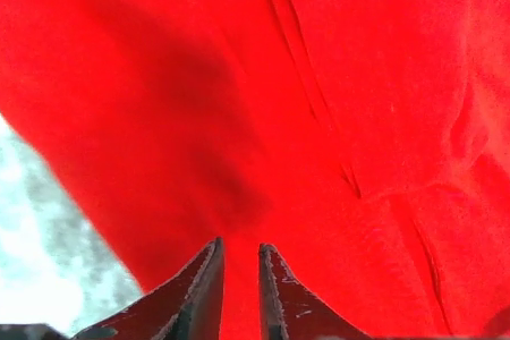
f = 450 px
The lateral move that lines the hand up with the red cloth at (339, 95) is 3.8 cm right.
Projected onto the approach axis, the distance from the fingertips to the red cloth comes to 6.5 cm.
